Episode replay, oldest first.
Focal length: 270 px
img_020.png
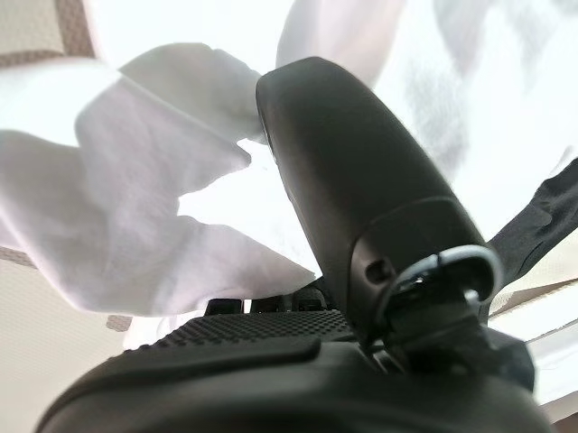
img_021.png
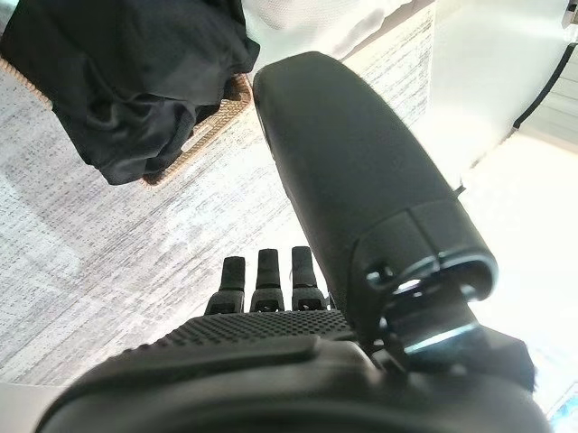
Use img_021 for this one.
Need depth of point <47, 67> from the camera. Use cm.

37.8 cm

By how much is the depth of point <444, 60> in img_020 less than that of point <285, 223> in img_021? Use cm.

136.5 cm

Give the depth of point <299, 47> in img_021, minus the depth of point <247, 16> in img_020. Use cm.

38.0 cm

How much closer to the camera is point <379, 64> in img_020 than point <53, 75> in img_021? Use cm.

25.5 cm

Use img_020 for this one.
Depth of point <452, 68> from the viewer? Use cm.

13.1 cm

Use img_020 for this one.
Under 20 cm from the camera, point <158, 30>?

Yes

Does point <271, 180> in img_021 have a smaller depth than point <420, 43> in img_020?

No

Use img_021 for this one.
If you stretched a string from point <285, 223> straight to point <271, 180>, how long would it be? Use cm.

32.6 cm

